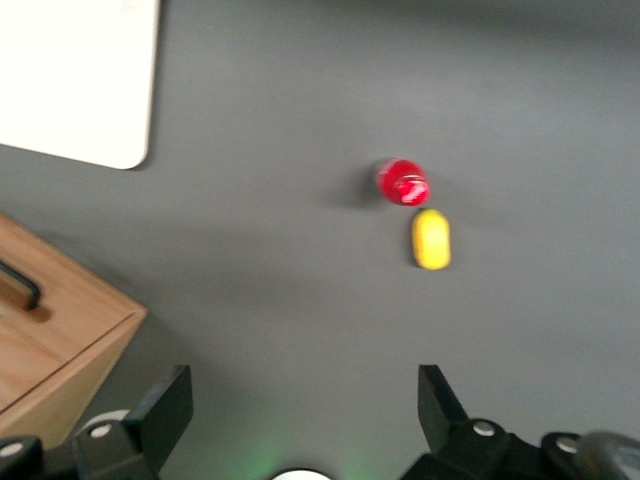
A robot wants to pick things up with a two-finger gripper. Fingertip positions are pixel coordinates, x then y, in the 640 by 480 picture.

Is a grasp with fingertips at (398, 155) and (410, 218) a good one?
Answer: Yes

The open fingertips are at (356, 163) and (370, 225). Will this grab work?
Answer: No

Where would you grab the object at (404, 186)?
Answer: [[396, 152], [416, 221]]

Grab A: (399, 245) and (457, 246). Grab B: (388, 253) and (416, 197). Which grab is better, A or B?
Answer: A

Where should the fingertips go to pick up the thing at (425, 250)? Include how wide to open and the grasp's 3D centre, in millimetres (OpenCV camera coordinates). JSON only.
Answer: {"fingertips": [[406, 239], [449, 234]], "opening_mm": 60, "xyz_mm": [144, -5, 538]}

